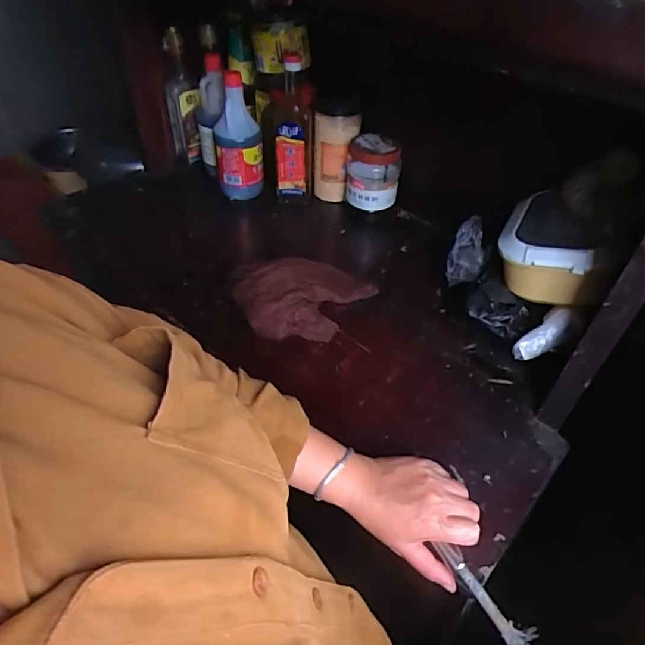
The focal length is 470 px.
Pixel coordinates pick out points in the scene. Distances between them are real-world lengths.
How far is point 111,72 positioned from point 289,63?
759 mm

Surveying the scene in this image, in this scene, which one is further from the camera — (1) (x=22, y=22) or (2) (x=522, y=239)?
(1) (x=22, y=22)

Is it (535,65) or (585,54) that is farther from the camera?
(535,65)

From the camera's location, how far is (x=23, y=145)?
156.7 cm

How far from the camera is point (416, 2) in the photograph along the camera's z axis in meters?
0.448

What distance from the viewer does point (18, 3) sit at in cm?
117.8

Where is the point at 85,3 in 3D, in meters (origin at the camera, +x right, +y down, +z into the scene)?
(-0.553, -0.745, 1.084)

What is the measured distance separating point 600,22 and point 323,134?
1.882ft

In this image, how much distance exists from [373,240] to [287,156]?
22.4cm

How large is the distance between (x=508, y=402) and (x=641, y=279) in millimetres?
233

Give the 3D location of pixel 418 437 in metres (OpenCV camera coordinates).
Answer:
(0.110, 0.131, 0.546)

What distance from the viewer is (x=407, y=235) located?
0.861 meters

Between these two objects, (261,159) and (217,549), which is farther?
(261,159)

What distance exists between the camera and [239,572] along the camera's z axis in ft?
0.795

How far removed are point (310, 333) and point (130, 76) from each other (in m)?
0.746

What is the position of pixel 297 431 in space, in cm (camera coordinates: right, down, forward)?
(-2.3, 10.2, 45.0)

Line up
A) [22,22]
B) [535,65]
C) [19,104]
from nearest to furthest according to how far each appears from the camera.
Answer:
[535,65], [22,22], [19,104]

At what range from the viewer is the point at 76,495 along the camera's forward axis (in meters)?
0.196

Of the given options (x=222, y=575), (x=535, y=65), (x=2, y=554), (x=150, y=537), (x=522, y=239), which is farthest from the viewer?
(x=522, y=239)

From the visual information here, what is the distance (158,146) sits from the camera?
1.039 metres

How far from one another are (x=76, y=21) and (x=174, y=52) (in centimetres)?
47.8

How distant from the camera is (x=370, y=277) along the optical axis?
0.770 m

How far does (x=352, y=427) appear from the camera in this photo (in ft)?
1.839
